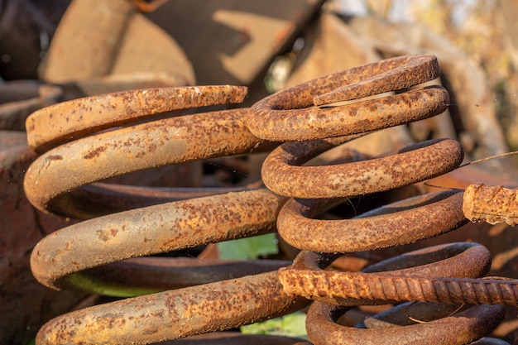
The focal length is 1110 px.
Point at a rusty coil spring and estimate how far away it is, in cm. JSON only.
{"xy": [377, 219], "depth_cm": 76.5}
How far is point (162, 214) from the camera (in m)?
0.820
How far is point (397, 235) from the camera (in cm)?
75.9
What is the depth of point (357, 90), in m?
0.754
